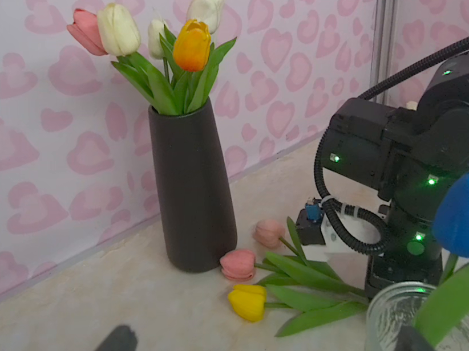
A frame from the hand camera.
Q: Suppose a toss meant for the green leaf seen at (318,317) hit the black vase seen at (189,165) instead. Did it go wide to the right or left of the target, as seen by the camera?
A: Left
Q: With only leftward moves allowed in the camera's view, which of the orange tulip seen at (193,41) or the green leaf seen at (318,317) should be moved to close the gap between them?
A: The green leaf
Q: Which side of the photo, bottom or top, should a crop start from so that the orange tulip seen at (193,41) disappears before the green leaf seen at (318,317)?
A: Top
